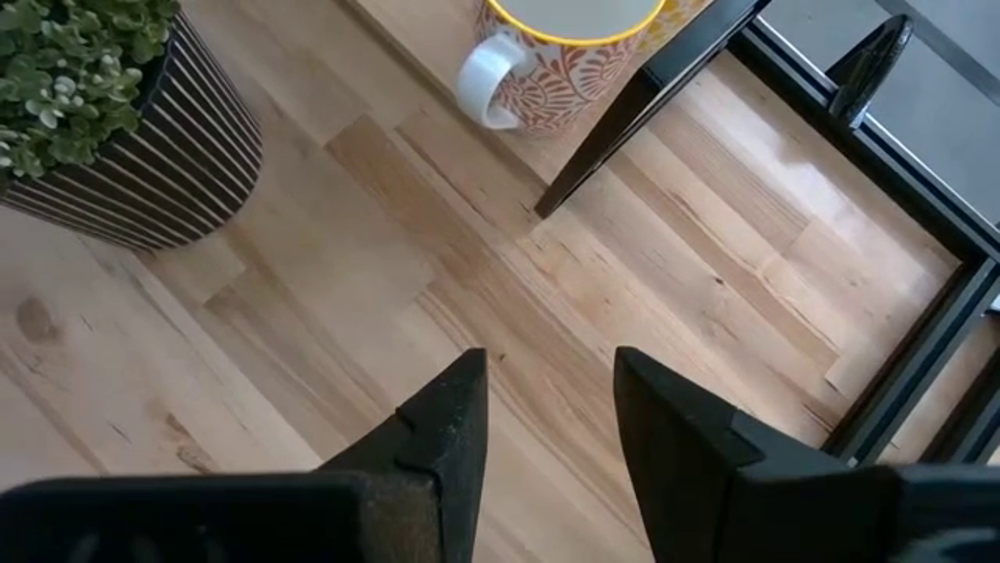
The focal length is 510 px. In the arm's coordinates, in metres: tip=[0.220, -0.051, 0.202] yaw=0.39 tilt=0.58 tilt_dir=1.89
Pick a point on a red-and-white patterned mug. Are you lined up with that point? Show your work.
Red-and-white patterned mug: at (550, 57)
Where the gripper would land: (508, 386)
Error right in the image: about 0.010 m
Error up in the image: about 0.129 m
Image right, in the arm's axes = (cos(yaw), sin(yaw)) = (cos(0.39), sin(0.39)) = (0.925, 0.380)
Image up, in the arm's axes = (-sin(yaw), cos(yaw)) = (-0.380, 0.925)
Move = error right * image right + error up * image up = 0.010 * (0.925, 0.380) + 0.129 * (-0.380, 0.925) = (-0.040, 0.123) m
Goal = tip + move = (0.220, -0.051) + (-0.040, 0.123) = (0.180, 0.072) m
Distance to move = sqrt((-0.040)^2 + 0.123^2) = 0.129 m
Lined up (within 0.02 m)? 0.129 >= 0.02, so no
